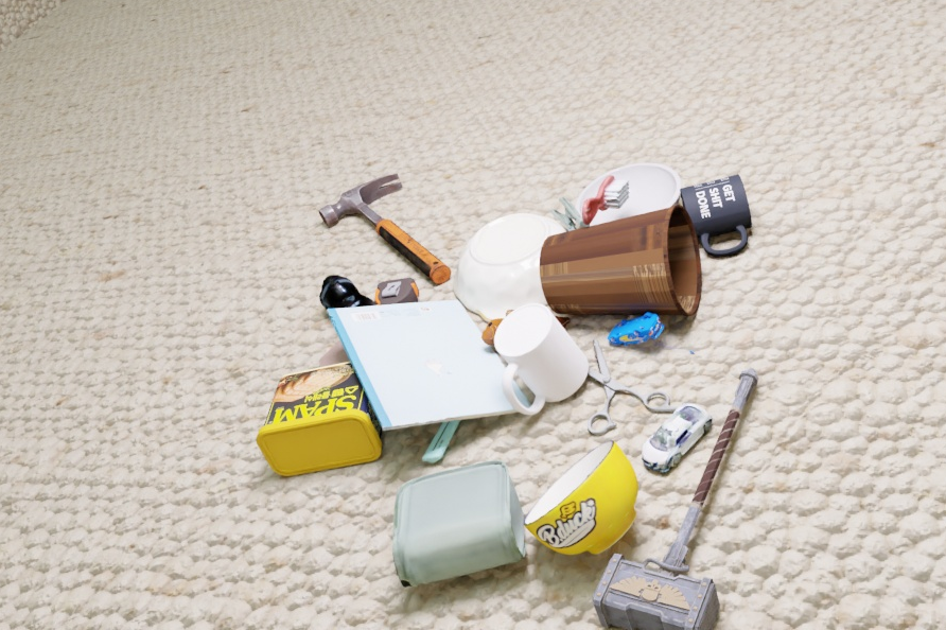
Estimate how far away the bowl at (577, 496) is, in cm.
92.8
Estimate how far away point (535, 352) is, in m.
1.06
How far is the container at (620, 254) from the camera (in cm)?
118.2
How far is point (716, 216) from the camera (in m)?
1.22
